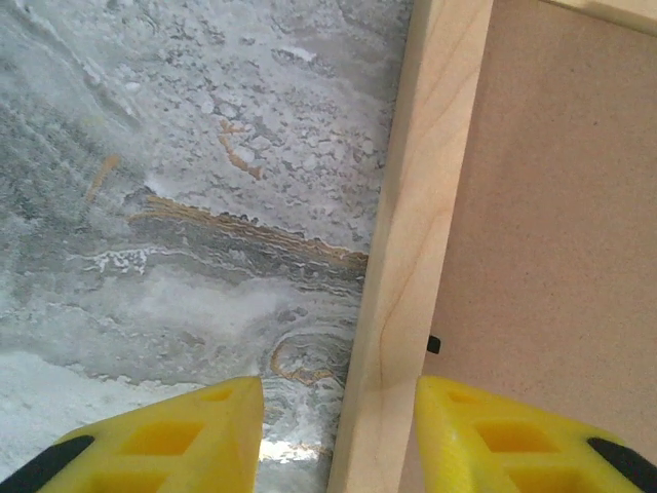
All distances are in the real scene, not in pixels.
The distance of pixel (116, 296) from pixel (179, 269) is about 1.7 cm.
The range from the camera to pixel (470, 243) is 11.1 cm.
The range from the camera to pixel (218, 134) is 10.0 cm.
From the look of it, pixel (234, 139) is 10.1 cm from the camera.
Pixel (332, 376) has a depth from the camera of 11.3 cm.
In this image, the depth of pixel (490, 198) is roughly 11.0 cm.
The actual distance between pixel (218, 134) and pixel (490, 198) is close to 7.4 cm.
